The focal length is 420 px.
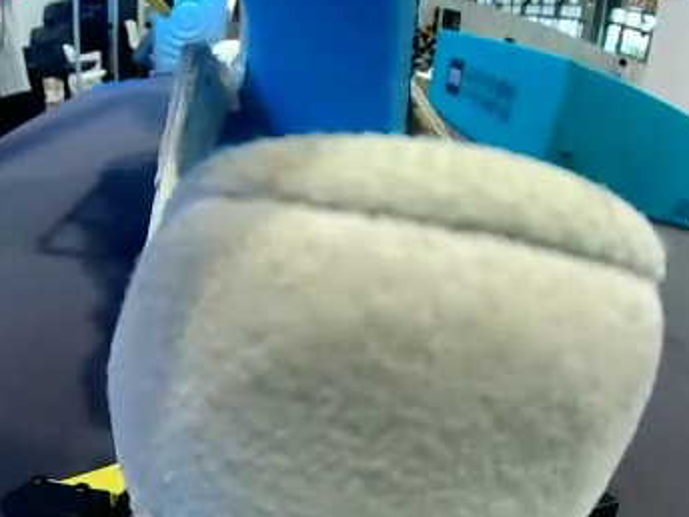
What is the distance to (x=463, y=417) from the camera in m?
0.040

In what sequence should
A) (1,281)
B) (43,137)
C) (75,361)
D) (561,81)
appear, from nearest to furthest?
(75,361) < (1,281) < (561,81) < (43,137)

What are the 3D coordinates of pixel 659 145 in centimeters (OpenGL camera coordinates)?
(34.8, 13.5, -35.8)

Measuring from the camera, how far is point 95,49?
3443mm

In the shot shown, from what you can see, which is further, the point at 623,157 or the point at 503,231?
the point at 623,157

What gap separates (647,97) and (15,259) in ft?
1.810

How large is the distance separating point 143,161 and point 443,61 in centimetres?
46.8

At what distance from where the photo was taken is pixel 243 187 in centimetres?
4.4

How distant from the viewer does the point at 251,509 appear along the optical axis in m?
0.041

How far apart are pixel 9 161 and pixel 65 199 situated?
7.26 inches

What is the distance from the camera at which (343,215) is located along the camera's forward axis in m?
0.043

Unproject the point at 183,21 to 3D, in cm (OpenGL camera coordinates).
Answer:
(-111.9, 176.9, -256.5)

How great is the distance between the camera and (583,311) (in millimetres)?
40

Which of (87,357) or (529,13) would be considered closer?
(87,357)

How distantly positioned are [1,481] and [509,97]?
0.510 meters

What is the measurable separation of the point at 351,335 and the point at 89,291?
0.639 feet

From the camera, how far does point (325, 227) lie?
0.138 feet

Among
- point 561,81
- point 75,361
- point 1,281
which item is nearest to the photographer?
point 75,361

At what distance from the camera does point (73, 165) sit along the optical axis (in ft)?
1.087

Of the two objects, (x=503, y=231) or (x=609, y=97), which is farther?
(x=609, y=97)

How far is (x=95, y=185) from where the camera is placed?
29.4cm

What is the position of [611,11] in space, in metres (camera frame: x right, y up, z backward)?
(4.040, 3.823, -4.578)

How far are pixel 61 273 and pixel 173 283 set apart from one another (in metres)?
0.204
